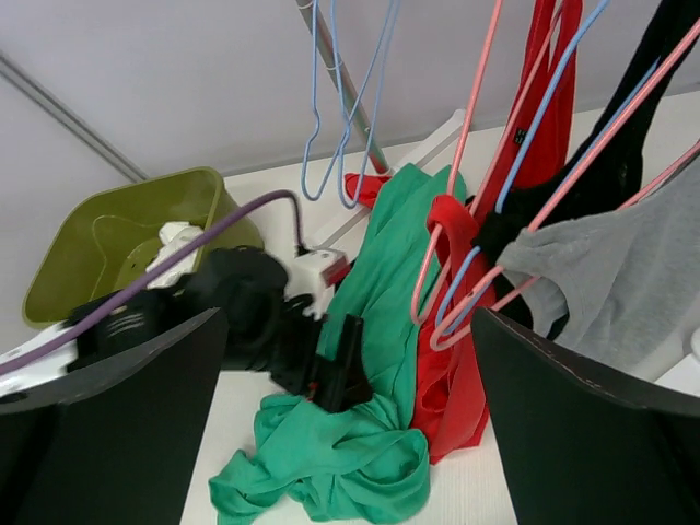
On which side, left or right, of the fingers is the grey garment @ column 632, row 298?

right

how far forward must the claw go to be level with the green cloth @ column 353, row 464

1.9 inches

Let me know the depth of the grey garment @ column 632, row 298.

15.6 inches

